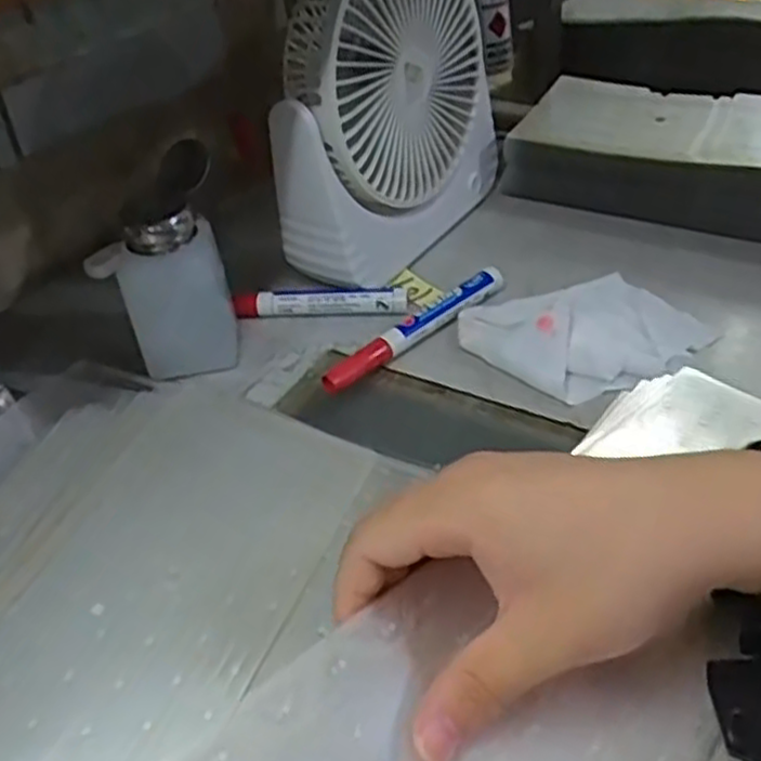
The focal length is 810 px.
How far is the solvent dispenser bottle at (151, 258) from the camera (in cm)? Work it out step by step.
Edge pixels: (177, 141), (216, 371)
True size ~ 13.3 cm
Size in the image = sqrt((216 - 177)**2 + (371 - 141)**2) = 233 px
Distance = focal length * true size / size in the image = 810 * 13.3 / 233 = 46.2 cm
